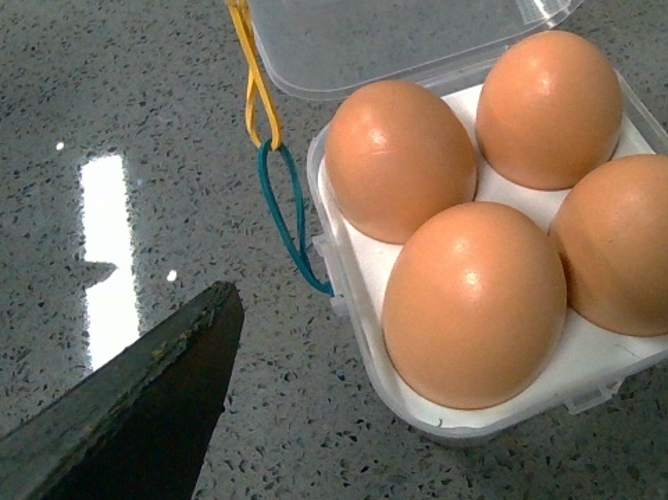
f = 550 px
| forward distance from the fingertips along the gripper's axis to the orange-brown egg @ [549, 107] | 5.7 centimeters |
| lateral correction for the orange-brown egg @ [549, 107] | 2.7 centimeters to the right |
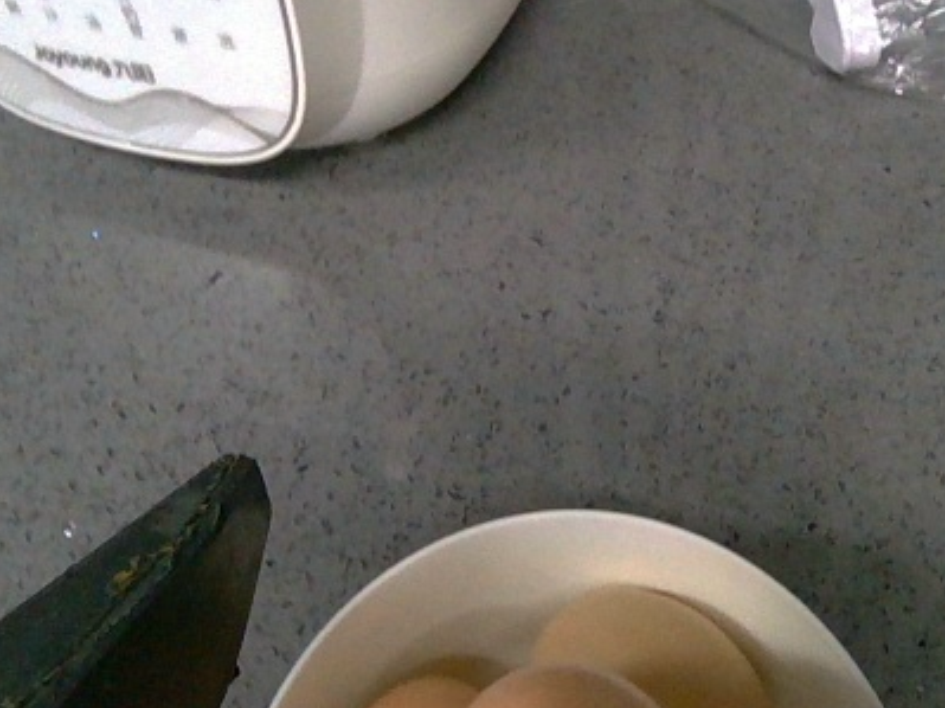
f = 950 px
| forward distance from the fingertips along the gripper's axis to the white bowl @ [479, 593] | 6.1 centimeters |
| lateral correction for the white bowl @ [479, 593] | 2.5 centimeters to the left |
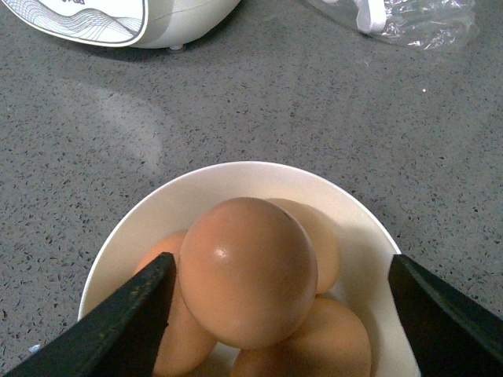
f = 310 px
| forward distance from the fingertips along the gripper's axis to the white bowl @ [168, 211] | 3.9 centimeters |
| lateral correction for the white bowl @ [168, 211] | 4.5 centimeters to the left |
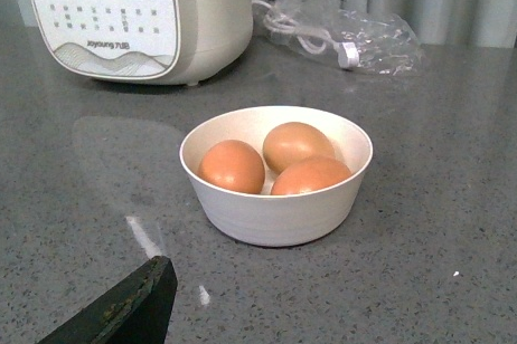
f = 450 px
| forward distance from the fingertips along the gripper's axis to the orange-brown egg @ [292, 142] | 19.3 centimeters |
| lateral correction for the white bowl @ [268, 220] | 3.3 centimeters to the left |
